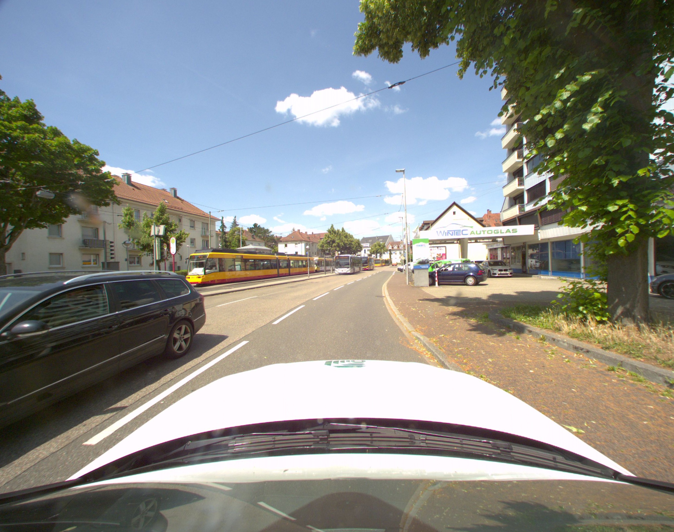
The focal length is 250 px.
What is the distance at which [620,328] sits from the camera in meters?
4.05

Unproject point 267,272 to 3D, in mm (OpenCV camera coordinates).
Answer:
(-9038, 964, 30789)

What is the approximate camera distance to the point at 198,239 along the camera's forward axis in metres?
42.1

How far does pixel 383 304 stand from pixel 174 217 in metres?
40.3

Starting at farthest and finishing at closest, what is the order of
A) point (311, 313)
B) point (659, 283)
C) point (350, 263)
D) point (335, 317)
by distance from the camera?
point (350, 263)
point (659, 283)
point (311, 313)
point (335, 317)

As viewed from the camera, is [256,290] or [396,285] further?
[396,285]

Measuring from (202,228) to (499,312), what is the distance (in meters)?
47.0

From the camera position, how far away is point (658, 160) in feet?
11.6

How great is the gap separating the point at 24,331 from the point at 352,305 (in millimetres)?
8123

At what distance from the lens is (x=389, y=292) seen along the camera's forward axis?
14.1m

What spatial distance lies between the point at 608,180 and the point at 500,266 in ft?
72.4

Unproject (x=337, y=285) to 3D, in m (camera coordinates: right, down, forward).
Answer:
(-0.34, 1.55, 19.18)

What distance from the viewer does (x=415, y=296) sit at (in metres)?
12.0

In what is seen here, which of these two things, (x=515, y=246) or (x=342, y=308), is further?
(x=515, y=246)

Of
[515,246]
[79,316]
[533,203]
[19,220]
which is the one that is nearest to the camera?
[79,316]

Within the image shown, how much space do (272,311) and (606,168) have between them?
27.9 feet

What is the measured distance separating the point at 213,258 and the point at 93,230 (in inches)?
695

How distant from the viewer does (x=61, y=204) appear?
16740mm

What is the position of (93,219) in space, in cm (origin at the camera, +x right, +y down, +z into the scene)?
(-2728, -494, 2775)

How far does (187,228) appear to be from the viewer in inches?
1578

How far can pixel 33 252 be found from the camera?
76.0 feet

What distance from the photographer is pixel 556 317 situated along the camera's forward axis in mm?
4985

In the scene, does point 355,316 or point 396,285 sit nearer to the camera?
point 355,316
